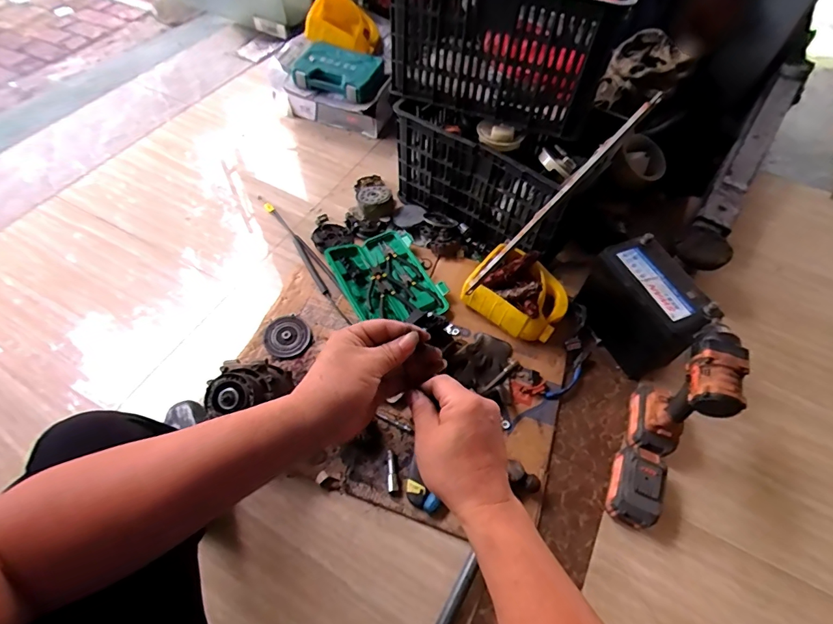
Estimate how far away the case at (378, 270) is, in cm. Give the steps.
Endpoints: (338, 286), (447, 287)
True span ≈ 26.8 cm
Span in the image = sqrt((447 - 338)^2 + (287 - 286)^2) = 109 px
Focal length ≈ 430 px
Depth = focal length * true span / span in the image = 430 * 26.8 / 109 = 105.7 cm
